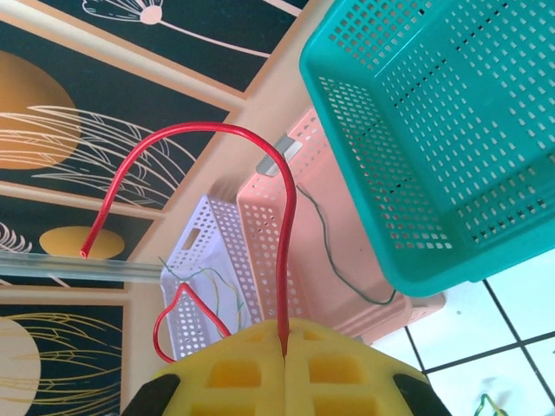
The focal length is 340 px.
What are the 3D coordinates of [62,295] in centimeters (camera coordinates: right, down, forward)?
(-51.7, 20.3, 81.6)

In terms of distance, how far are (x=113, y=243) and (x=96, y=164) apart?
11.27 inches

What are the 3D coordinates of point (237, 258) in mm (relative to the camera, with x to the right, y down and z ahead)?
(-66, 78, 567)

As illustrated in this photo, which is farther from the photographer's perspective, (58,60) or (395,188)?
(58,60)

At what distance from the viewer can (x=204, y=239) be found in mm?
740

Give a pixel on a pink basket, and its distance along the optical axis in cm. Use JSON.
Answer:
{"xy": [260, 217], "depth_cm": 56.2}

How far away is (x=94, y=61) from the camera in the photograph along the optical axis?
17.85 inches

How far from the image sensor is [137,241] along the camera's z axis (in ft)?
2.771

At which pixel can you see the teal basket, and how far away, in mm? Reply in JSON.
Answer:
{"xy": [408, 156], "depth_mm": 409}

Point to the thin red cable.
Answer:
(288, 225)

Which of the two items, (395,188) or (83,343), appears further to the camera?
(83,343)

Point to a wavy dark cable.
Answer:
(328, 249)

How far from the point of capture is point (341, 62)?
450 millimetres

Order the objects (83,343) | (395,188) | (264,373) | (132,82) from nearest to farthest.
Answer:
(264,373), (395,188), (132,82), (83,343)

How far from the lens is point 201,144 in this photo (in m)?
0.620

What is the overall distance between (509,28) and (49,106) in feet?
1.925

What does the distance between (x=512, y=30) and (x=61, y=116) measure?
59.0 centimetres

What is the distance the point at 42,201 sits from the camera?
655 millimetres

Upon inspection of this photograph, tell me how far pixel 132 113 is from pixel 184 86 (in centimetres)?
9.7

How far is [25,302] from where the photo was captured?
0.765 meters

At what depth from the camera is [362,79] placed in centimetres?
46.7
